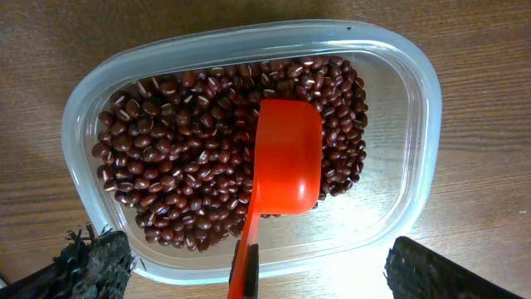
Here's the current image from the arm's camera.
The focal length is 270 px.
Is the scoop at (x=288, y=152) a place that the container at (x=349, y=229) reaches by moving closer to the camera or farther from the camera?

Closer.

To be placed on the scoop at (x=288, y=152), does the container at (x=349, y=229) have to go down or up in the frame?

Up.

Is the gripper to the right of the container at (x=349, y=229)?

No.

Quick question: does the scoop at (x=288, y=152) need to move left to line up with the motionless gripper?

Yes.

